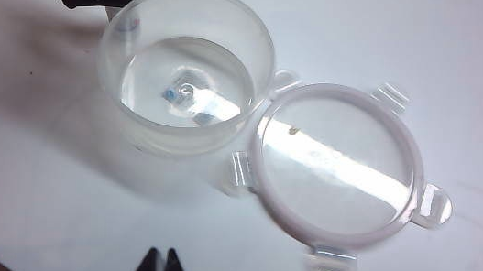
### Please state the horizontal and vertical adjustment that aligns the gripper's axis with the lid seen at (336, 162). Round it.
13 centimetres to the right, then 18 centimetres down

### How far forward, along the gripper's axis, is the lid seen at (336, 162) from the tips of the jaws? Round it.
24 centimetres

